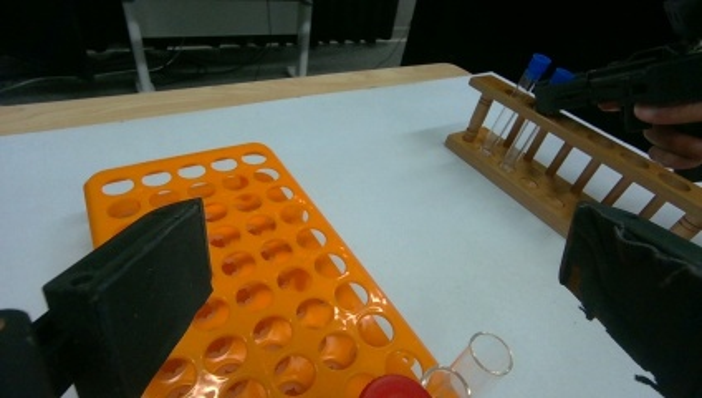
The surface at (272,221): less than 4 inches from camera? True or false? false
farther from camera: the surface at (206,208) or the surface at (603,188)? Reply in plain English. That's the surface at (603,188).
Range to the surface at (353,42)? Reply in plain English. Its depth is about 99 inches.
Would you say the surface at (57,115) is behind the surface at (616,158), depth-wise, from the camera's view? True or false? true
